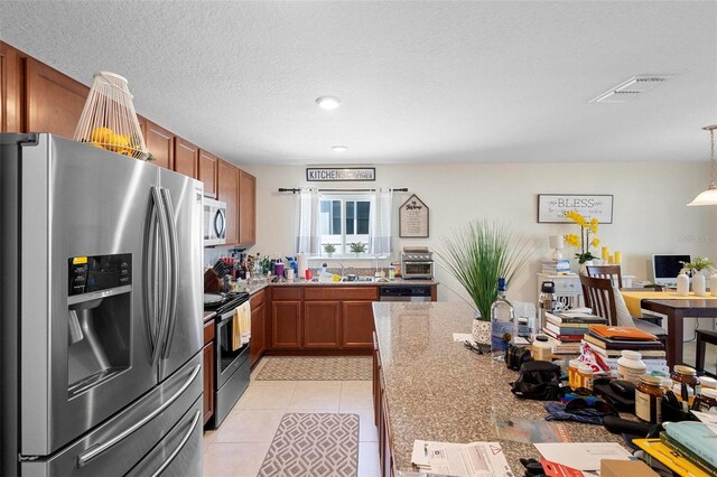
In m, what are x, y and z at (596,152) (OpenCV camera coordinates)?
(2.69, -0.97, 4.06)

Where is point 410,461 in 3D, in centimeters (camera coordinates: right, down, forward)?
(12, 52, 83)

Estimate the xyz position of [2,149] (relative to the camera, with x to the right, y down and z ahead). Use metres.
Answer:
(-1.03, -0.26, 1.04)

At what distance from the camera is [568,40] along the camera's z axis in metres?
1.71

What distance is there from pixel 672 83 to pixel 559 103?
1.99 ft

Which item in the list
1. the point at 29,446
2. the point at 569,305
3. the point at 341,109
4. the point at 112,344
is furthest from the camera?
the point at 569,305

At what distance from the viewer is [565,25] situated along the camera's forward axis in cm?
158

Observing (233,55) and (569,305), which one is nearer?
(233,55)

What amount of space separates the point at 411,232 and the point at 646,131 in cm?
256

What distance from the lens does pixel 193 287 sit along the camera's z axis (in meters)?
1.81

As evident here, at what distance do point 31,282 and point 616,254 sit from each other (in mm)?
5381

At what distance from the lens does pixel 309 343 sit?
4078 millimetres

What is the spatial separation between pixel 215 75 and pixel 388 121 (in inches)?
53.7

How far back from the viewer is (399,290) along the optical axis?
4074 millimetres

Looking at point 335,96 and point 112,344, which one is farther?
point 335,96

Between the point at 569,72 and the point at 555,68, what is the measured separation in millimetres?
113

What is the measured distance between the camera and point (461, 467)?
81 cm

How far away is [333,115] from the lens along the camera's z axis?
2768 millimetres

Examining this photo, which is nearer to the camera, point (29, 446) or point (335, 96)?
point (29, 446)

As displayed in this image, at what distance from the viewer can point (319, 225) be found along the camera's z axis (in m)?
4.76

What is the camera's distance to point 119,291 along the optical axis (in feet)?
4.22

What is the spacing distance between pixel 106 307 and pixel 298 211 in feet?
11.2

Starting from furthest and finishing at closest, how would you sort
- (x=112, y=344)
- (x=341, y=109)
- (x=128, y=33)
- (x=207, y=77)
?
(x=341, y=109) > (x=207, y=77) > (x=128, y=33) > (x=112, y=344)
